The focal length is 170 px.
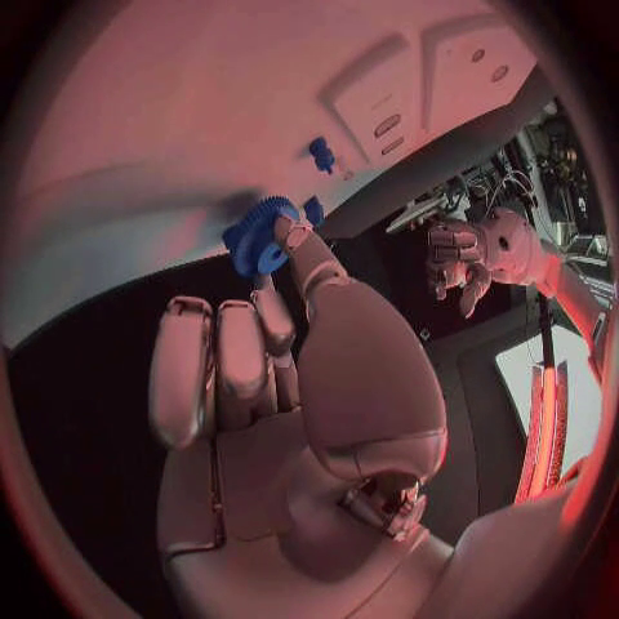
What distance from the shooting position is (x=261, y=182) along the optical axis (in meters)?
0.113

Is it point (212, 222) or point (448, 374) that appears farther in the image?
point (448, 374)

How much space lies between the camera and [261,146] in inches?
3.23

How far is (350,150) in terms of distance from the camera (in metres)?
0.122

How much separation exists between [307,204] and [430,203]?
1.517 metres

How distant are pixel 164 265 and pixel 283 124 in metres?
0.130

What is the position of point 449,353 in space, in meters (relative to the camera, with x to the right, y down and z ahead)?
(2.168, 0.543, 2.038)

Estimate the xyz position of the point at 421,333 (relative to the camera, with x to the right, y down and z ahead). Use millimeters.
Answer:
(1961, 333, 2535)

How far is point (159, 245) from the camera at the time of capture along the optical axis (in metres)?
0.098

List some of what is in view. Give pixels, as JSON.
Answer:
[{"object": "gear", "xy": [257, 236]}, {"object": "board", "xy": [194, 105]}]

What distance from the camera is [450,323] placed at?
2.324 m

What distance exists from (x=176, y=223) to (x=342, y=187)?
0.178m

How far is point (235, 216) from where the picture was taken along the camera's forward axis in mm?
132

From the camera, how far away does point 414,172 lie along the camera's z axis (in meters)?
0.230

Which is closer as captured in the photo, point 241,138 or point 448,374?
point 241,138

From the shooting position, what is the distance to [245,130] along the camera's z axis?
6.7cm

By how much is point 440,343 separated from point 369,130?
3.140 meters

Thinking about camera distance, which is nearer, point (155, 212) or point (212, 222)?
point (155, 212)
